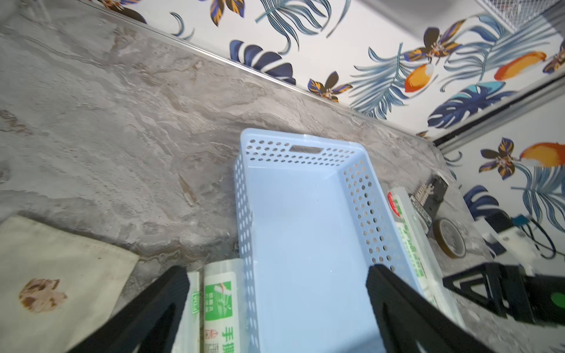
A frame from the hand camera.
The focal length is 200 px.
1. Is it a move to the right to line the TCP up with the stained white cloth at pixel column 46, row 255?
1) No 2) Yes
1
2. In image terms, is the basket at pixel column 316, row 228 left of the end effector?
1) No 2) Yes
1
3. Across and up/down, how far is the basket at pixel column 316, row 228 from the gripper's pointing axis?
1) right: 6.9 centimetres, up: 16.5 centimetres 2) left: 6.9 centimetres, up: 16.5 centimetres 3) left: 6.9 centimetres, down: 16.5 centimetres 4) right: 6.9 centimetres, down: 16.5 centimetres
4
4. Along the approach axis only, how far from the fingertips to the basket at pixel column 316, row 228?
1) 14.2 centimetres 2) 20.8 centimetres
2
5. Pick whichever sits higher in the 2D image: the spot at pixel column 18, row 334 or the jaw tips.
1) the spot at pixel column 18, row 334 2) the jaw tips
2
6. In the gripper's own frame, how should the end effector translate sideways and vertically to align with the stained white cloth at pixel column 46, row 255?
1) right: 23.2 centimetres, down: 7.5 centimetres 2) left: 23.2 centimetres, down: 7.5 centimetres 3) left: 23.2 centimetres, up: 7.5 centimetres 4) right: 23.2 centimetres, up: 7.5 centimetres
2
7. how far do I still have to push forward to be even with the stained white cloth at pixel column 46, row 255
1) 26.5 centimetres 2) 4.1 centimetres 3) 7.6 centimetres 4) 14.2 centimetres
3
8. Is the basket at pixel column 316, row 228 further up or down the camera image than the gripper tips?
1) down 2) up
2
